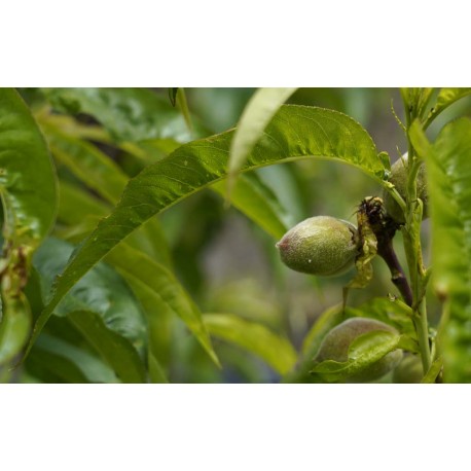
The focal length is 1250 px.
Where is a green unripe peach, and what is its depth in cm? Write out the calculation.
Location: (346, 339)
Endpoints: (325, 336), (399, 361)
Span in the image = √((399 - 325)² + (361 - 336)²) = 78 px
Actual span ≈ 2.8 cm
Distance from the camera = focal length × actual span / span in the image = 1250 × 2.8 / 78 = 44.9 cm
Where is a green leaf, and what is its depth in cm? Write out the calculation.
Location: (211, 170)
Endpoints: (35, 327), (353, 120)
Span in the image = √((353 - 35)² + (327 - 120)²) = 379 px
Actual span ≈ 11.7 cm
Distance from the camera = focal length × actual span / span in the image = 1250 × 11.7 / 379 = 38.6 cm
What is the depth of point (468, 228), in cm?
31.6
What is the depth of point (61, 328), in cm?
54.5
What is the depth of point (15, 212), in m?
0.44
